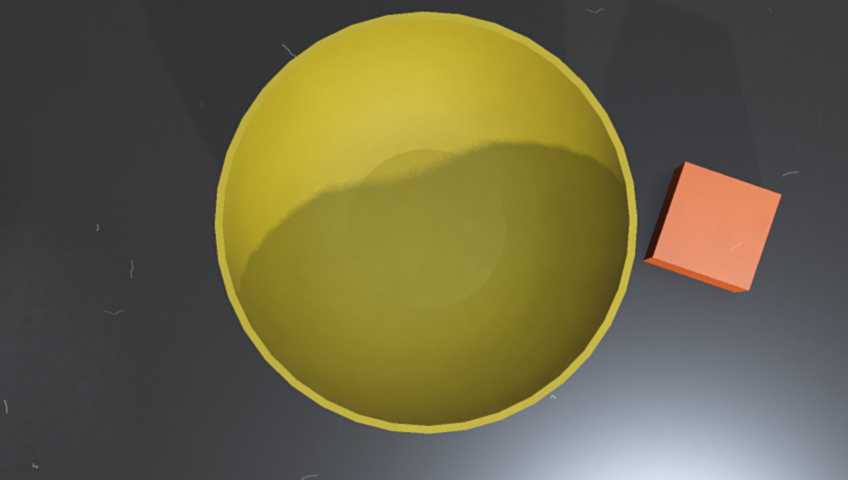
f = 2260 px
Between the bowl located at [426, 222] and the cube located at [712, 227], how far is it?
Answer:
12.3 cm.
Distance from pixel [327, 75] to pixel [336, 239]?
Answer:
7.4 cm.
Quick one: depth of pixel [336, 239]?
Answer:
95.9 cm.
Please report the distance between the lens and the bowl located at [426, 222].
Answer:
96.0 cm.
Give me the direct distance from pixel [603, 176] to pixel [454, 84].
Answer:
7.6 cm.
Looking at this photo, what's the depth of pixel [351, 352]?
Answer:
94.2 cm.
